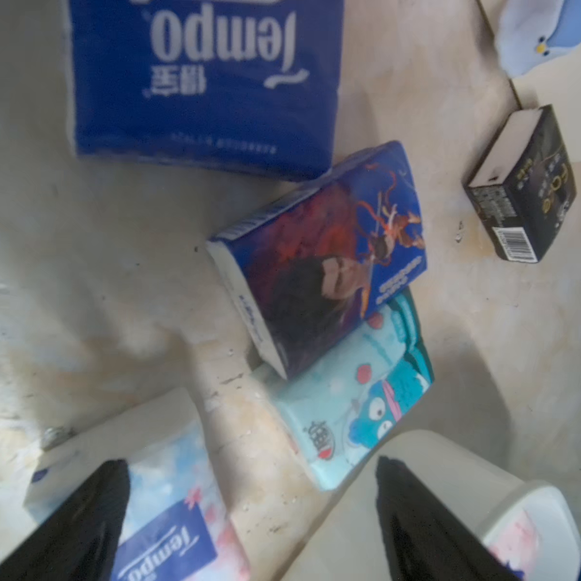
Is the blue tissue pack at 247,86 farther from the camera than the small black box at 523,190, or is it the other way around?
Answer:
The small black box
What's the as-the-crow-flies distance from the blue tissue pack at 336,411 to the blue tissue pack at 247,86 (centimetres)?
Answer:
~10.7 centimetres
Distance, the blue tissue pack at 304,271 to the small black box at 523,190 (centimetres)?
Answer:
~13.1 centimetres
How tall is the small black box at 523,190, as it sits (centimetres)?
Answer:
~2.5 centimetres
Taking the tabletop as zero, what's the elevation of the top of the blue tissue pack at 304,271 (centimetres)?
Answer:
~3.2 centimetres
